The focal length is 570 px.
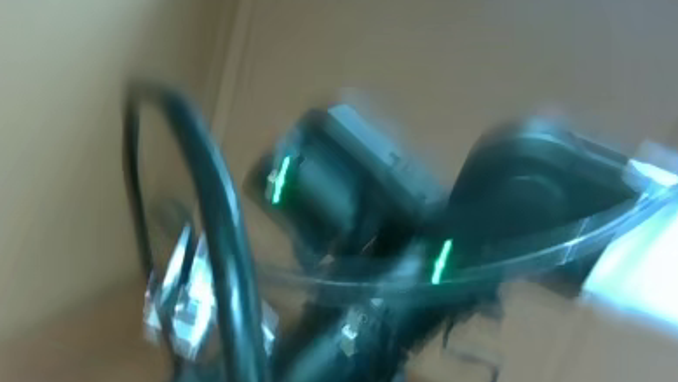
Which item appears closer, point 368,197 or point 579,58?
point 368,197

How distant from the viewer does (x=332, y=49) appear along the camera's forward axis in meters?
0.86

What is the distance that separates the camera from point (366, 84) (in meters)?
0.86

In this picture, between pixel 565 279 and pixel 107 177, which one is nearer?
pixel 565 279

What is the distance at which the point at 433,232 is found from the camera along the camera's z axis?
0.28m

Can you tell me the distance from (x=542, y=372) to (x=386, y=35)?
532 mm

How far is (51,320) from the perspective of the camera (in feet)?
2.49

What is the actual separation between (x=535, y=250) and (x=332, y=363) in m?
0.11

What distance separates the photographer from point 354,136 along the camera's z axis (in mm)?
311

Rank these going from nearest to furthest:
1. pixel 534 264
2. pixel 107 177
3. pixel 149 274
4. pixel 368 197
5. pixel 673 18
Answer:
pixel 534 264 < pixel 368 197 < pixel 673 18 < pixel 107 177 < pixel 149 274

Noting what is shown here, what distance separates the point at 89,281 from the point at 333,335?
654 mm

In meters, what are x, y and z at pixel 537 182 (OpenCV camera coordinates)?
(0.087, -0.004, 0.265)

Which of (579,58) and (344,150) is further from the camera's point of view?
(579,58)

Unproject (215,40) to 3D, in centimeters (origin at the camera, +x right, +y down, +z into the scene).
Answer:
(-19.9, -24.0, 89.2)

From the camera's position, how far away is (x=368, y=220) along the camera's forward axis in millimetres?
297

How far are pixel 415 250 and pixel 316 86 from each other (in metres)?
0.63

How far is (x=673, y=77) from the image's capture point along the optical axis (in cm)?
72.4

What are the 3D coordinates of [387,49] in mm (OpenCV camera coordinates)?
(67, -202, 836)

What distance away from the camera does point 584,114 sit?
2.506ft

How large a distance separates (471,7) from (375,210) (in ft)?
1.88

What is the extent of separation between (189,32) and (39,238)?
36.8 centimetres

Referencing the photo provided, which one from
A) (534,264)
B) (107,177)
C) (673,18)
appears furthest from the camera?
(107,177)

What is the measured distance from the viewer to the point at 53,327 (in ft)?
2.51
